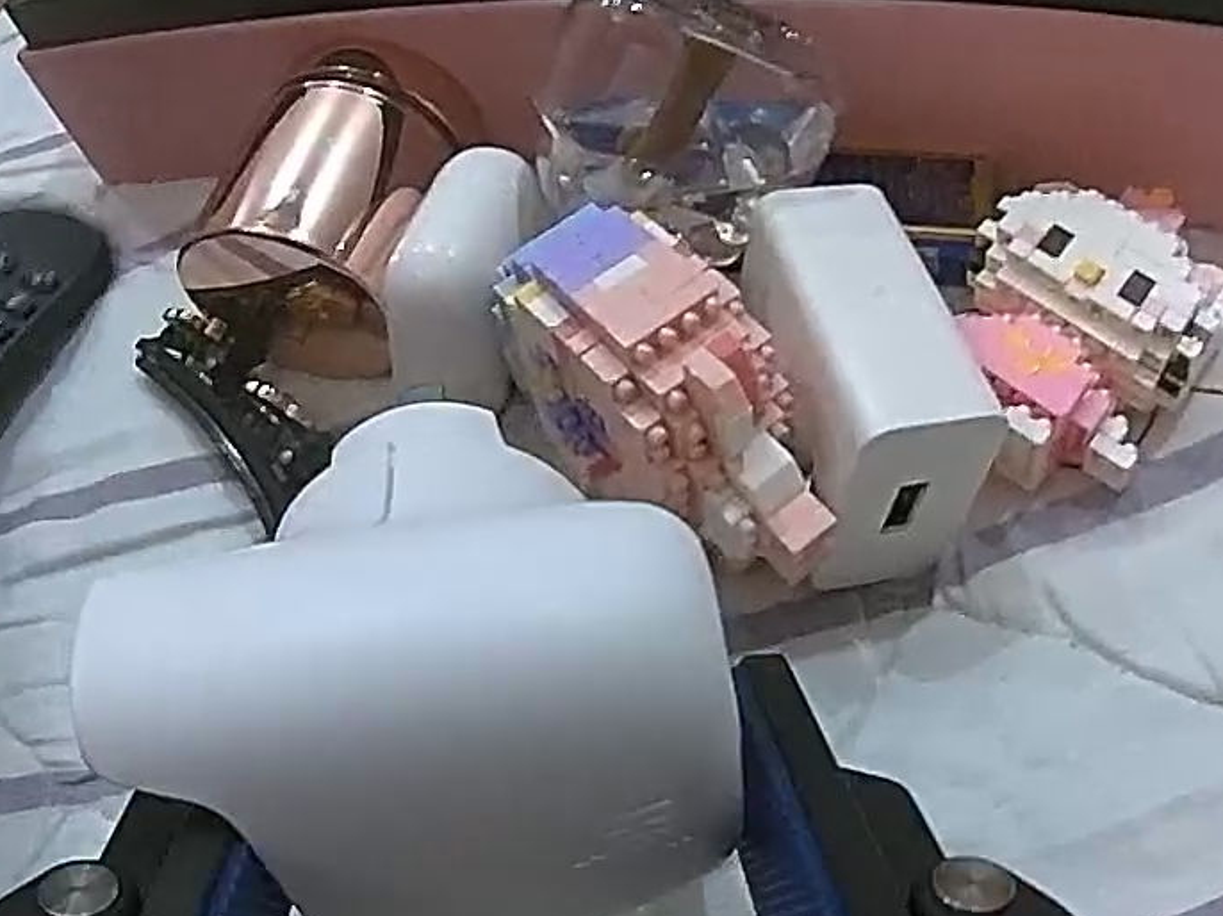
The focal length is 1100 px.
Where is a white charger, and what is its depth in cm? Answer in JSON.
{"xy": [869, 384], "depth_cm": 14.1}
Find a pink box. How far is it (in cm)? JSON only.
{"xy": [1072, 104], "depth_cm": 17.0}
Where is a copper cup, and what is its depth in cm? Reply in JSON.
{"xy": [316, 223], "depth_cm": 18.9}
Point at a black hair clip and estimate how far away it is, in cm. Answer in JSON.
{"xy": [236, 401], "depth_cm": 20.3}
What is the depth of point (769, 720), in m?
0.101
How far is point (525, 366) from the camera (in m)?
0.170
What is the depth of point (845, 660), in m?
0.155
